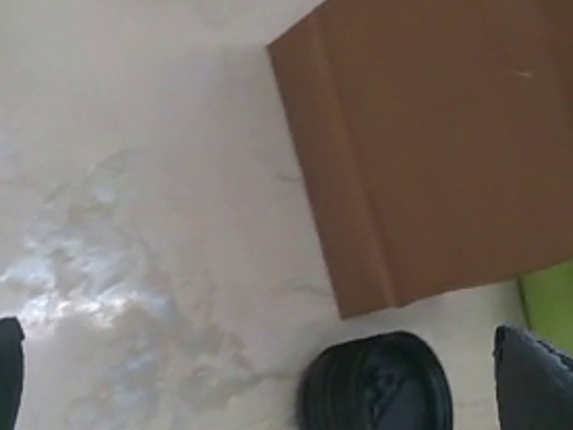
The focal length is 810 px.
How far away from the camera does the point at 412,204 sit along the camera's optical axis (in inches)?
20.14

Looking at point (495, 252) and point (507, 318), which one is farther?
point (507, 318)

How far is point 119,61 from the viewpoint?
0.525m

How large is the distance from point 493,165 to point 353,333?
0.580 feet

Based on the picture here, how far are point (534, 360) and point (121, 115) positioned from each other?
42.6 cm

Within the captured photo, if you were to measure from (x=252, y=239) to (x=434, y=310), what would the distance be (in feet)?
0.559

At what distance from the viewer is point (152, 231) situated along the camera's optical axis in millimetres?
504

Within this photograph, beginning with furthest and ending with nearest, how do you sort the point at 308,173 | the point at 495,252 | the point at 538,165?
the point at 308,173
the point at 495,252
the point at 538,165

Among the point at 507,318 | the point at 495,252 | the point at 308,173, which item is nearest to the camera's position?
the point at 495,252

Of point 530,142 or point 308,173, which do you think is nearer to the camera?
point 530,142

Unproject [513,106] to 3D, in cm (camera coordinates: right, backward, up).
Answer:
(12.5, -44.1, 5.9)

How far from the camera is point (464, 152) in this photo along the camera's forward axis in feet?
1.555

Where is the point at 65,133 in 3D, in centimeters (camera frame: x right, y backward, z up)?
(-13.3, -48.9, 4.9)

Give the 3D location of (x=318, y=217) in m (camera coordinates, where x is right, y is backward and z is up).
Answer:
(0.023, -0.585, -0.001)

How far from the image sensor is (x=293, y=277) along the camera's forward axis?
1.830 feet

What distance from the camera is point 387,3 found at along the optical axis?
1.671ft

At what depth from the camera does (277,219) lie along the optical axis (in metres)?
0.563

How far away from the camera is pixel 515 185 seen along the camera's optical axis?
0.446 m

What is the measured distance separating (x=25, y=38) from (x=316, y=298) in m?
0.254

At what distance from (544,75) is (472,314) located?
276mm

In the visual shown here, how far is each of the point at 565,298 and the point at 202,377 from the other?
0.306 m

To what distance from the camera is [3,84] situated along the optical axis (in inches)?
18.65

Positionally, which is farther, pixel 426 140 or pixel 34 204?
pixel 426 140
